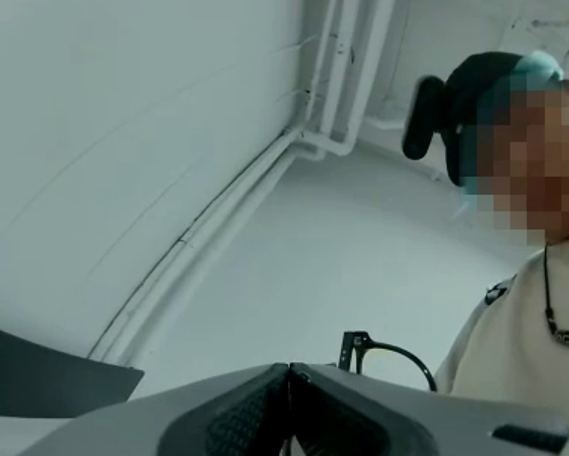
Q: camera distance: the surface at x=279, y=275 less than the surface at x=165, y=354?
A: No
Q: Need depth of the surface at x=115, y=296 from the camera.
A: It's roughly 72.2 cm from the lens.
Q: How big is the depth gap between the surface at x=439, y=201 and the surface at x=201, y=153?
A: Around 99.6 cm deeper.
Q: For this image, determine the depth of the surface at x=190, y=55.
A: I'd estimate 65.8 cm.
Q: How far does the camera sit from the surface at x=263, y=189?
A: It's 151.8 cm away.
